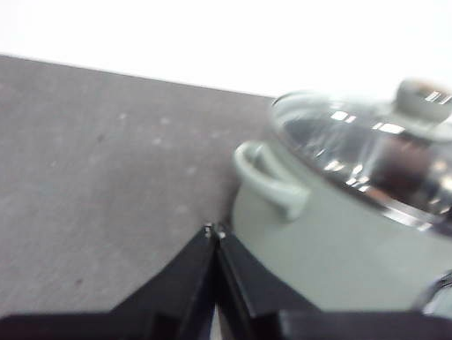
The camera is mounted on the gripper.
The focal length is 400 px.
To line up with the steamer at (340, 243), the gripper must shift right.
The lateral correction needed for the side handle at (271, 178) is to the right.
In the pointing direction, the distance still to close between the jaws and the steamer at (340, 243) is 11.8 cm.
